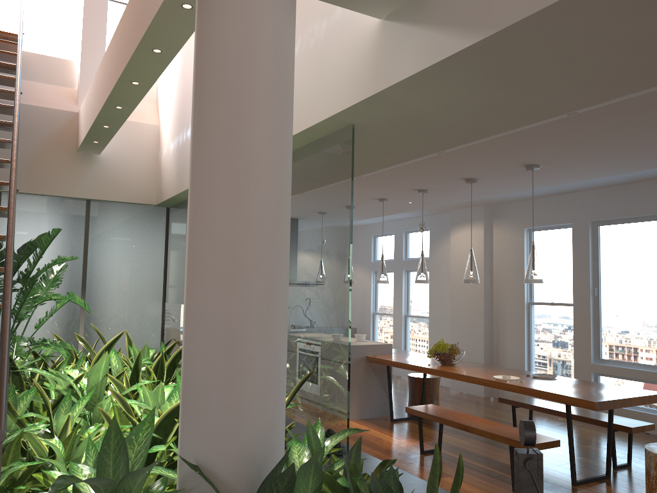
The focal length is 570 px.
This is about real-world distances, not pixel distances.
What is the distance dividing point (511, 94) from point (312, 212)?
1.23 meters

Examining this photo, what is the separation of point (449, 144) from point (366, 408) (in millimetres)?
4099

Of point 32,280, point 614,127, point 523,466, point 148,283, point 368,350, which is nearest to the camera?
point 523,466

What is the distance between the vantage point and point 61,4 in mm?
6727

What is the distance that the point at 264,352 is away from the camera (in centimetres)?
168

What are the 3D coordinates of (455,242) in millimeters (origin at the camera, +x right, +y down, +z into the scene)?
(1928, -53, 8615)

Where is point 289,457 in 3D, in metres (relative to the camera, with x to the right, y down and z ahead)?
(-0.14, 0.78, 2.12)

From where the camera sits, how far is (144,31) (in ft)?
9.38

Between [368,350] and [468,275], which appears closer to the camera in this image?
[468,275]

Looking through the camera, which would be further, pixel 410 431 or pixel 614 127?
pixel 410 431

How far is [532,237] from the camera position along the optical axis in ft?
25.1

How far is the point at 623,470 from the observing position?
4.72 m

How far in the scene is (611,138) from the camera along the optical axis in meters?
3.94

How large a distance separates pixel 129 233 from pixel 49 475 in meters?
3.67

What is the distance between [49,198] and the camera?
5.37 metres

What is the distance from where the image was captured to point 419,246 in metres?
9.67

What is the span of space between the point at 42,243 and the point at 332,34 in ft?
9.03

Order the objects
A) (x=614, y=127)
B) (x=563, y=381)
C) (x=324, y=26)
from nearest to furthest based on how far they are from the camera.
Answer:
(x=324, y=26), (x=614, y=127), (x=563, y=381)

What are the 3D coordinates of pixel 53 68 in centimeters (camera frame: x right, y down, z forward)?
(-268, -174, 554)

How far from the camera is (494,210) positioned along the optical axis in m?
8.14

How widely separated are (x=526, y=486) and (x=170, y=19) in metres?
2.58

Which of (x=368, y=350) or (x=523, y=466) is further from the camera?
(x=368, y=350)

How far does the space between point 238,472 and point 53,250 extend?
445 centimetres
